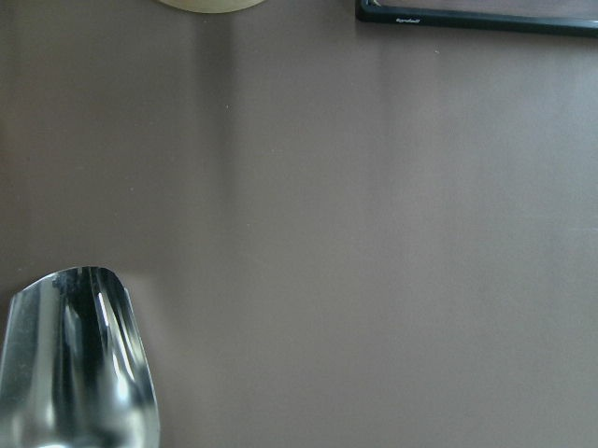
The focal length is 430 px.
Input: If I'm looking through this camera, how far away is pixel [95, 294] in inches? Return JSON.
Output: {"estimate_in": 10.7}
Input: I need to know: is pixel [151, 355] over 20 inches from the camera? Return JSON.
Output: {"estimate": false}
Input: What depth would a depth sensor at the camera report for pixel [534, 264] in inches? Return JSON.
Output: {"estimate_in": 12.3}
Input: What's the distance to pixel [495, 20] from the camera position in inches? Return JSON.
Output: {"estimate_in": 11.2}
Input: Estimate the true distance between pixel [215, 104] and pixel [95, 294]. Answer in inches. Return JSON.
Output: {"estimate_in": 5.7}
